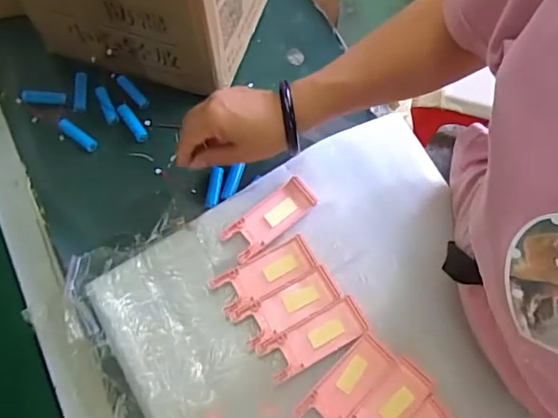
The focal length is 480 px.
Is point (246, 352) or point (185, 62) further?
point (185, 62)

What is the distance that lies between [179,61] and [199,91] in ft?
0.172

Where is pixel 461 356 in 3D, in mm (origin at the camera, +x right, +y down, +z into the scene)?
(170, 138, 449)

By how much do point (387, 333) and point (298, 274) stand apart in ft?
0.331

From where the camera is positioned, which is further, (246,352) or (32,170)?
(32,170)

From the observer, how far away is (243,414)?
1.400ft

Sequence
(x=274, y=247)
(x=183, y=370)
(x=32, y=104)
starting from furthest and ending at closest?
(x=32, y=104), (x=274, y=247), (x=183, y=370)

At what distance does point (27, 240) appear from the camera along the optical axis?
491 mm

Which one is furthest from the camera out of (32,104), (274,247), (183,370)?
(32,104)

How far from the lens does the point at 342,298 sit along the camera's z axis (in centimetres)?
46.6

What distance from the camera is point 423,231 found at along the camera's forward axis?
51.0cm

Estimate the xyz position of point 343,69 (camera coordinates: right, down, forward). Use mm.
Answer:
(56, -122, 420)

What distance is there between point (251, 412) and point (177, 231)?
0.186 metres

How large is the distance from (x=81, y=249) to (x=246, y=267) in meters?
0.173

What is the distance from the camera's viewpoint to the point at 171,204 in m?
0.519

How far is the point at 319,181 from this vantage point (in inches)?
20.21

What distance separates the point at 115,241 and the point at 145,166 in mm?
91

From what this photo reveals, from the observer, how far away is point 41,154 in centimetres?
53.6

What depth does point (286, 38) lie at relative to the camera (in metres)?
0.601

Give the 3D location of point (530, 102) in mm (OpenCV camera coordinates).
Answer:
(109, -46, 208)

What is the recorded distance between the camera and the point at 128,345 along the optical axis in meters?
0.445

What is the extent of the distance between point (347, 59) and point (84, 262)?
0.318 meters
